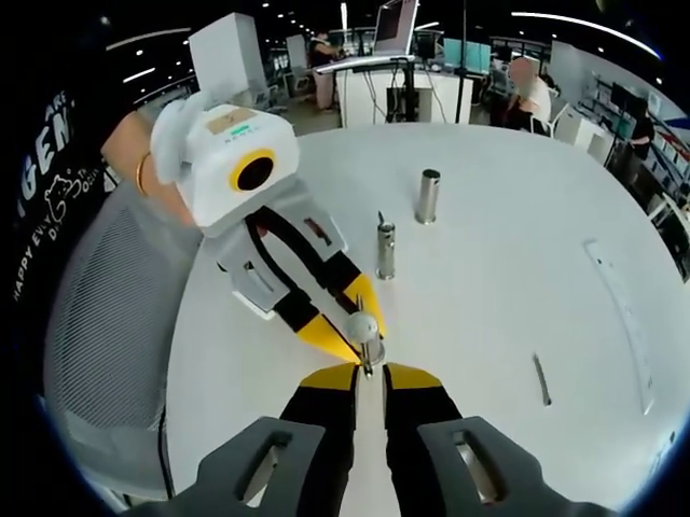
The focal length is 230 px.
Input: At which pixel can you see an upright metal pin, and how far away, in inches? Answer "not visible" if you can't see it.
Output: (366,329), 5 in
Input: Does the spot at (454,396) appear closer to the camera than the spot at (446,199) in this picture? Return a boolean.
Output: true
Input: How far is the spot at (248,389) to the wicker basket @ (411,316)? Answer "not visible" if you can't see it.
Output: not visible
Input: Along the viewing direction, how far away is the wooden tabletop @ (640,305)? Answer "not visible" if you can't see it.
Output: not visible
